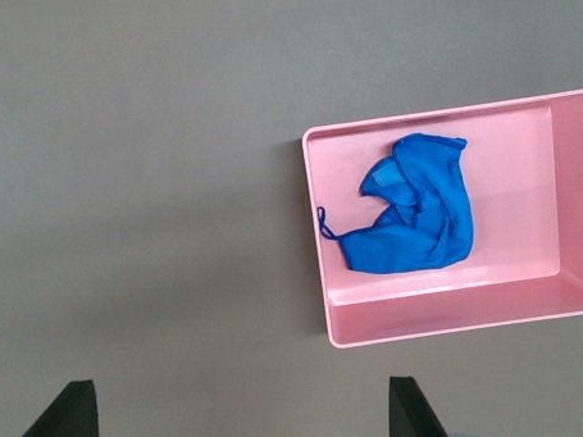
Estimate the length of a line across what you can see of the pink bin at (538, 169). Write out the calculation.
Physical size ~ 25.8 cm
Opposite edges: (456, 110), (486, 325)
Size in pixels = sqrt((486 - 456)**2 + (325 - 110)**2) = 217 px
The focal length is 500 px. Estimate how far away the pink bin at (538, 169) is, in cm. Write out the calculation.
Depth = focal length * physical size / size in pixels = 500 * 25.8 / 217 = 59.4 cm
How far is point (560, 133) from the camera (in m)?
0.594
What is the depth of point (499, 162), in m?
0.613
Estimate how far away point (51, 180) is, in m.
0.620
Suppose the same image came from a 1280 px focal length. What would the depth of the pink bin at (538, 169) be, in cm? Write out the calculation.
Depth = focal length * physical size / size in pixels = 1280 * 25.8 / 217 = 152.2 cm
